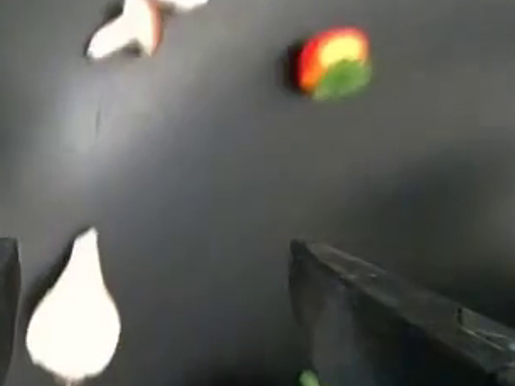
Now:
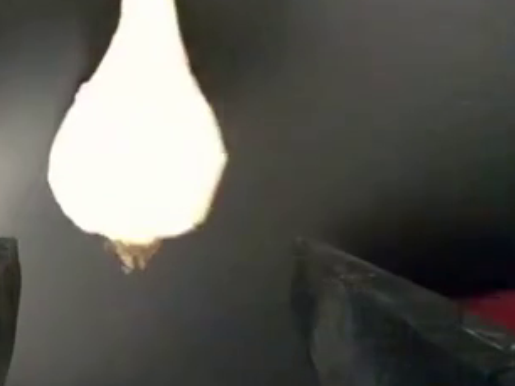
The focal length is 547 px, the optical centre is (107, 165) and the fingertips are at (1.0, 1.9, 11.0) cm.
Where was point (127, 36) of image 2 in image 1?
[74, 264]
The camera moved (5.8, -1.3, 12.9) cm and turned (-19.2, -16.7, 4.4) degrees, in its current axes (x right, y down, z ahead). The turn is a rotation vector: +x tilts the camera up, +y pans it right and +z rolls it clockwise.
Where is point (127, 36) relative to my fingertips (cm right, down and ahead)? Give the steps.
Match in image 1: (74, 264)
Lens distortion: small
Without the rotation = (74, 264) rotated by (19.2, 16.7, -4.4) degrees = (238, 74)
Disparity in x = 238 − 127 = 111 px
Pixels from centre = 238 − 107 = 131 px
Depth = (focal length × move right − pixels from centre × move ahead) / disparity = (547 × 5.8 − 131 × 12.9) / 111 = (3172.6 − 1689.9) / 111 = 1482.7 / 111 = 13.4 cm
Right of the camera = (x − centre x) × depth / focal length = (127 − 107) × 13.4 / 547 = 0.5 cm
Down from the camera = (y − centre y) × depth / focal length = (36 − 165) × 13.4 / 547 = -3.2 cm
From the fingertips = (right, down, depth) − fingertips = (0.5, -3.2, 13.4) − (1.0, 1.9, 11.0) = (-0.5, -5.1, 2.4) cm
Between the fingers? no
